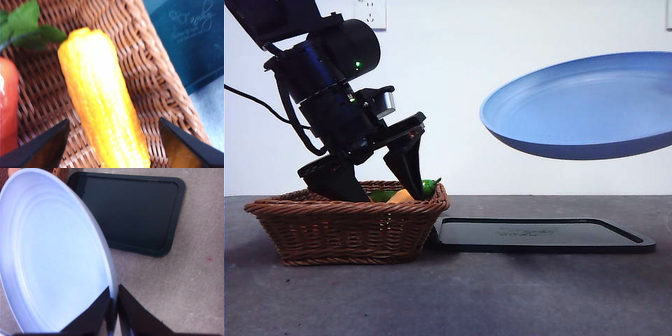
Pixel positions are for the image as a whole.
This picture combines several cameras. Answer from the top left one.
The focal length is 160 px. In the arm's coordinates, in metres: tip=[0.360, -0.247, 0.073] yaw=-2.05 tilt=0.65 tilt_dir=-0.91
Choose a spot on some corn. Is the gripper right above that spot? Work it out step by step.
Corn: pixel (103, 104)
Going straight down, the gripper lands at: (115, 122)
Gap right in the picture ≈ -0.012 m
Gap up in the picture ≈ 0.013 m
Picture right, in the arm's axes = (cos(yaw), sin(yaw)) = (cos(-2.05), sin(-2.05)) = (-0.461, -0.887)
Picture up, in the arm's axes = (-sin(yaw), cos(yaw)) = (0.887, -0.461)
Move = gap right * picture right + gap up * picture up = -0.012 * (-0.461, -0.887) + 0.013 * (0.887, -0.461) = (0.017, 0.005) m
Goal = tip + move = (0.360, -0.247) + (0.017, 0.005) = (0.377, -0.242) m
Distance to move = sqrt(0.017^2 + 0.005^2) = 0.018 m
Lined up (within 0.02 m)? 0.018 < 0.02, so yes
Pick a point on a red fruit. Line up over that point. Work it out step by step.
Red fruit: pixel (7, 104)
Going straight down, the gripper lands at: (115, 122)
Gap right in the picture ≈ -0.075 m
Gap up in the picture ≈ 0.013 m
Picture right, in the arm's axes = (cos(yaw), sin(yaw)) = (cos(-2.05), sin(-2.05)) = (-0.461, -0.887)
Picture up, in the arm's axes = (-sin(yaw), cos(yaw)) = (0.887, -0.461)
Move = gap right * picture right + gap up * picture up = -0.075 * (-0.461, -0.887) + 0.013 * (0.887, -0.461) = (0.046, 0.061) m
Goal = tip + move = (0.360, -0.247) + (0.046, 0.061) = (0.406, -0.186) m
Distance to move = sqrt(0.046^2 + 0.061^2) = 0.076 m
Lined up before the move (within 0.02 m)? 0.076 >= 0.02, so no
